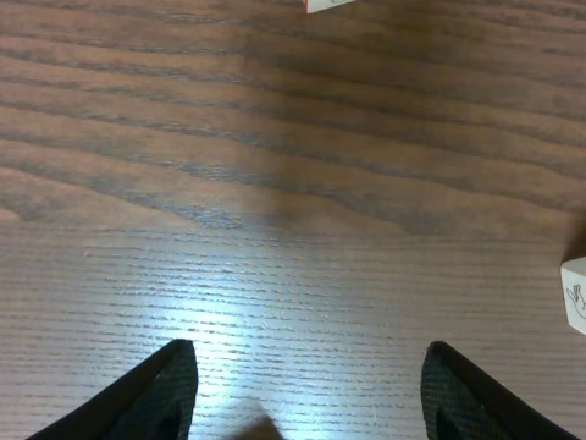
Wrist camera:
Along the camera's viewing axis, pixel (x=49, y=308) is 17.3 centimeters out.
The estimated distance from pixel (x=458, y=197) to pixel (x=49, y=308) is 18.1 centimeters.
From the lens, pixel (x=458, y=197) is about 16.4 centimeters away.
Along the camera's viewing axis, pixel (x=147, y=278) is 17.1 centimeters out.
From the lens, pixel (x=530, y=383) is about 17.6 centimeters away.
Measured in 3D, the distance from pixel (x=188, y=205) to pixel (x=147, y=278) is 3.6 centimeters.
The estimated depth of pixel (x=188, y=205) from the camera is 16.6 centimeters.
